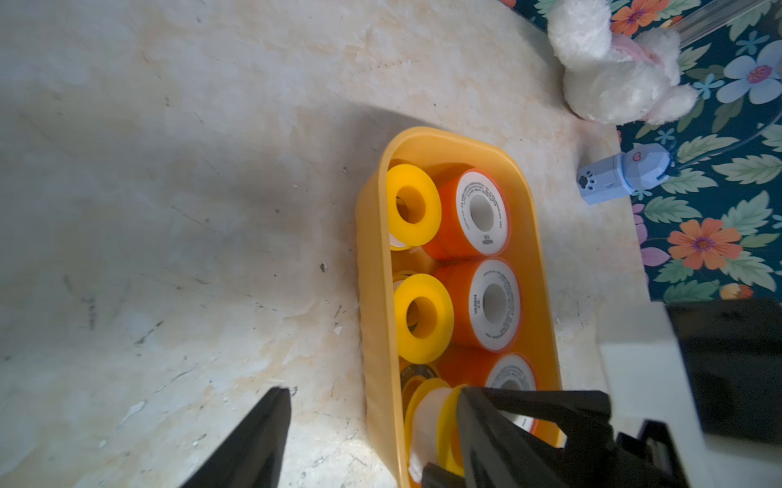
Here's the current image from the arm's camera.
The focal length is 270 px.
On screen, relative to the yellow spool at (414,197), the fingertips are lower.
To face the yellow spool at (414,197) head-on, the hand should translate 2.6 centimeters right and 2.2 centimeters up.
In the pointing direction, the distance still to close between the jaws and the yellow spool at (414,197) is 14.4 centimeters.
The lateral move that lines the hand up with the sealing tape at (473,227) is 7.6 centimeters right.
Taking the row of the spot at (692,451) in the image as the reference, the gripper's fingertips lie above it.
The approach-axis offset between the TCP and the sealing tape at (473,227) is 14.3 centimeters.
